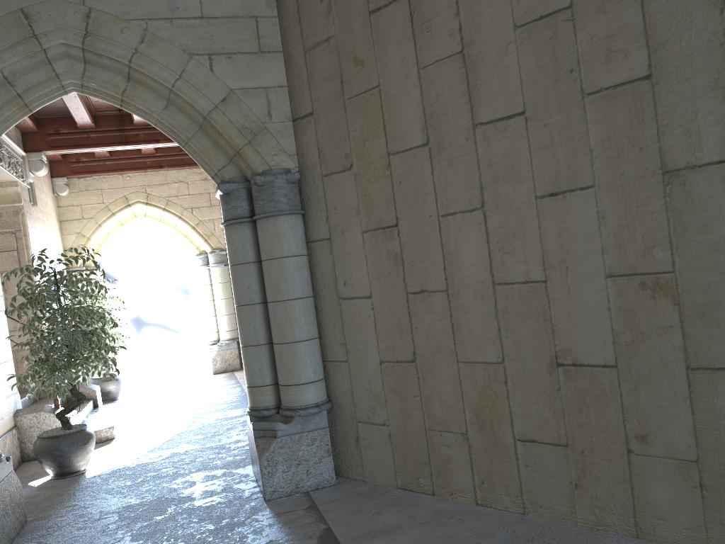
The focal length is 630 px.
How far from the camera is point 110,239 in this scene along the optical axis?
875 centimetres

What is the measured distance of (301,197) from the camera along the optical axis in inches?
140

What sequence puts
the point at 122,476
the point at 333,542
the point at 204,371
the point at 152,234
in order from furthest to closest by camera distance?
the point at 152,234 → the point at 204,371 → the point at 122,476 → the point at 333,542

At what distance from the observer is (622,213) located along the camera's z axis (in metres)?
2.29

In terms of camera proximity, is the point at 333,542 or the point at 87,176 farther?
the point at 87,176

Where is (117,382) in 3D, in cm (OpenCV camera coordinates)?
(-300, 100, 767)

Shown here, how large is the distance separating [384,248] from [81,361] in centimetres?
266

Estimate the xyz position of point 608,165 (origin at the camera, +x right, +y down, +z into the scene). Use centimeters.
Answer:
(90, -50, 230)

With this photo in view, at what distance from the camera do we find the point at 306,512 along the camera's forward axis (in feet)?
10.3

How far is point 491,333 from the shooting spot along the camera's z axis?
109 inches

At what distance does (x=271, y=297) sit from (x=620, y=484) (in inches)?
76.6

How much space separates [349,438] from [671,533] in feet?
5.62

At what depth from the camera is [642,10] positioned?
216 cm

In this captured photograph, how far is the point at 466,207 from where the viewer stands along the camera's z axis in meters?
2.77

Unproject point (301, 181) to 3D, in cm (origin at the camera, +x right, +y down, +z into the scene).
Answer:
(-35, -67, 354)

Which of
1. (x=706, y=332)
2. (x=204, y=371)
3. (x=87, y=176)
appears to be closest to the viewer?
(x=706, y=332)

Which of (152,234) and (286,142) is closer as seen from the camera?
(286,142)

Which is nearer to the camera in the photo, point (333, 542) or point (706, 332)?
point (706, 332)

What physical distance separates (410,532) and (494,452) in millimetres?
513

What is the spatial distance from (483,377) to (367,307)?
2.51ft

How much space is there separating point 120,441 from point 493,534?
12.5 ft

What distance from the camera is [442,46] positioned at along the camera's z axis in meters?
2.75

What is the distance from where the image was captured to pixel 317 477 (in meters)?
3.44
